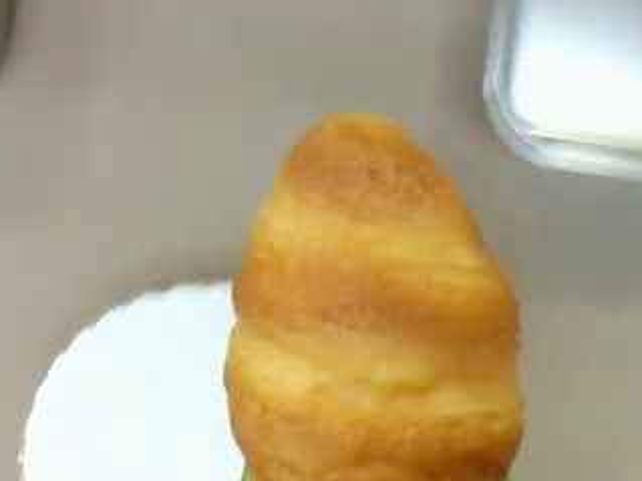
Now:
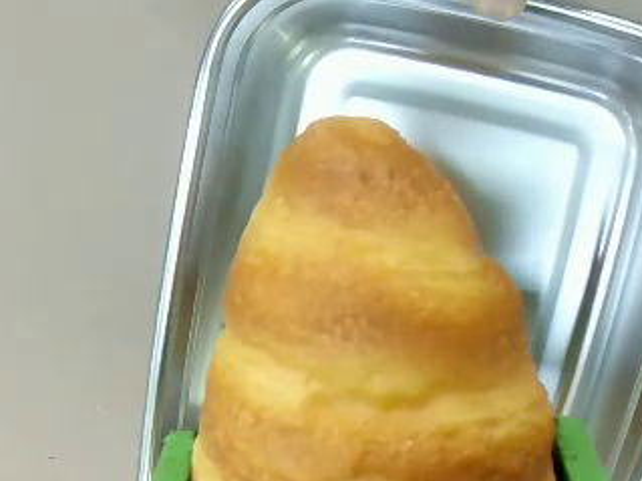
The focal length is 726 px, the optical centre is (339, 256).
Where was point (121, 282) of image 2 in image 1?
out of view
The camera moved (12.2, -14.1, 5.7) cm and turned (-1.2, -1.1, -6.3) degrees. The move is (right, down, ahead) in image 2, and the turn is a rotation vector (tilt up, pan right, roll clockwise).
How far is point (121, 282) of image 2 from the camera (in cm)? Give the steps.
Same point in image 1: out of view, so can't triangulate
Depth ≈ 23.6 cm
